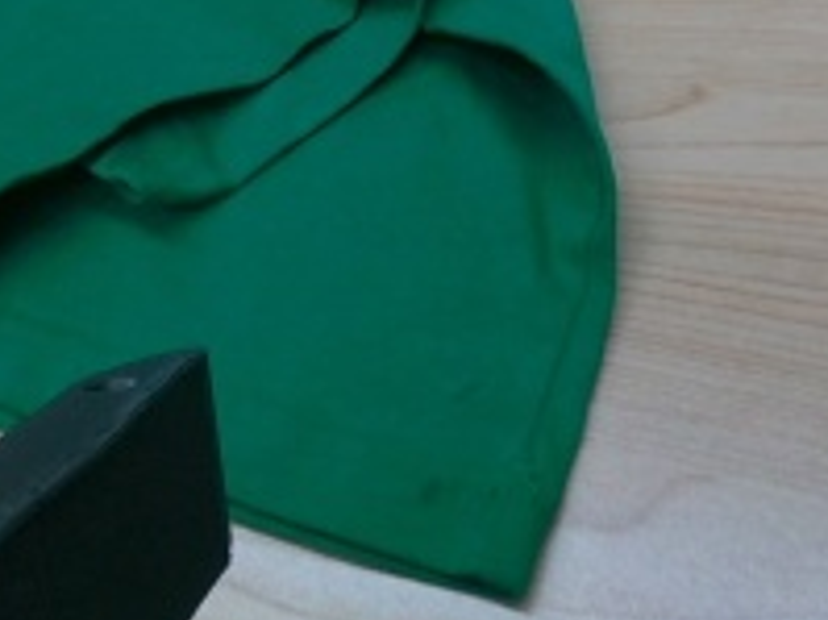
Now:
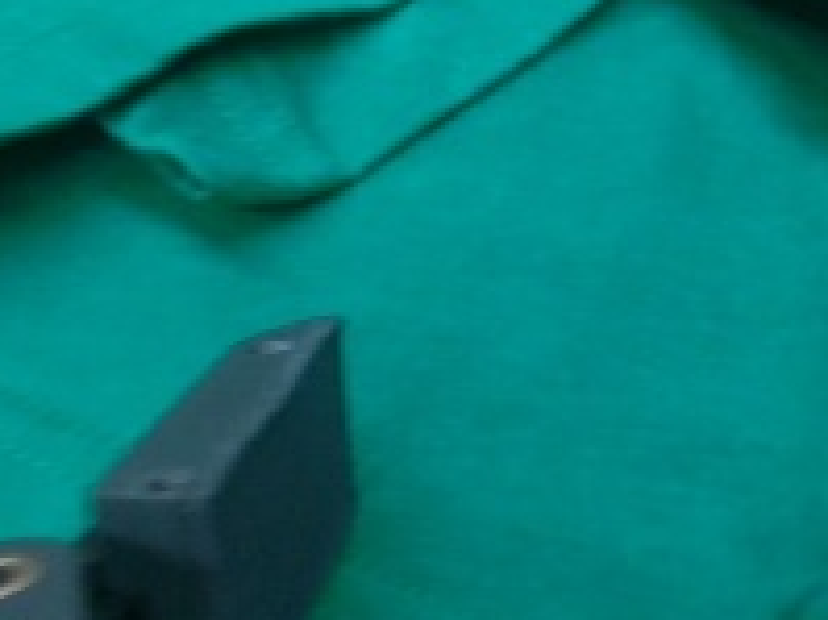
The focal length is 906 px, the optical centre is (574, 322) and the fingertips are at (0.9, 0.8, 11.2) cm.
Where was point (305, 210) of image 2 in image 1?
[208, 206]
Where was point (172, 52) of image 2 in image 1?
[123, 120]
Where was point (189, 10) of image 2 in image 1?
[134, 95]
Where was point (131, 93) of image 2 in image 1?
[101, 146]
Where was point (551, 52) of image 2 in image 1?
[362, 99]
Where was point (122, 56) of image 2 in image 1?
[94, 125]
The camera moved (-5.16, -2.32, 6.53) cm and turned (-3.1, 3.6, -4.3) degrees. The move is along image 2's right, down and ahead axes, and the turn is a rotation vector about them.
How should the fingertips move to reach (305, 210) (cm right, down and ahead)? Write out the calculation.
In image 1: (208, 206)
Lens distortion: small
With the camera's turn undone = (208, 206) rotated by (3.1, -3.6, 4.3) degrees = (148, 121)
Disparity in x = 148 − 305 = -157 px
Pixels from centre = 148 − 574 = -426 px
Depth = (focal length × move right − pixels from centre × move ahead) / disparity = (906 × (-5.16) − (-426) × 6.53) / (-157) = (-4674.96 − (-2781.78)) / (-157) = -1893.18 / (-157) = 12.1 cm
Right of the camera = (x − centre x) × depth / focal length = (305 − 574) × 12.1 / 906 = -3.6 cm
Down from the camera = (y − centre y) × depth / focal length = (210 − 322) × 12.1 / 906 = -1.5 cm
Offset = (right, down, depth) − fingertips = (-3.6, -1.5, 12.1) − (0.9, 0.8, 11.2) = (-4.5, -2.3, 0.9) cm
Would the fingertips close on that exact spot? no
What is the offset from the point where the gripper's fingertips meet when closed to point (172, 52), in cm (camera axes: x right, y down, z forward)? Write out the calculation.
In image 1: (123, 120)
Lens distortion: small
With the camera's turn undone = (123, 120) rotated by (3.1, -3.6, 4.3) degrees = (61, 23)
Disparity in x = 61 − 172 = -111 px
Pixels from centre = 61 − 574 = -513 px
Depth = (focal length × move right − pixels from centre × move ahead) / disparity = (906 × (-5.16) − (-513) × 6.53) / (-111) = (-4674.96 − (-3349.89)) / (-111) = -1325.07 / (-111) = 11.9 cm
Right of the camera = (x − centre x) × depth / focal length = (172 − 574) × 11.9 / 906 = -5.3 cm
Down from the camera = (y − centre y) × depth / focal length = (52 − 322) × 11.9 / 906 = -3.5 cm
Offset = (right, down, depth) − fingertips = (-5.3, -3.5, 11.9) − (0.9, 0.8, 11.2) = (-6.2, -4.3, 0.7) cm
Would the fingertips close on that exact spot? no
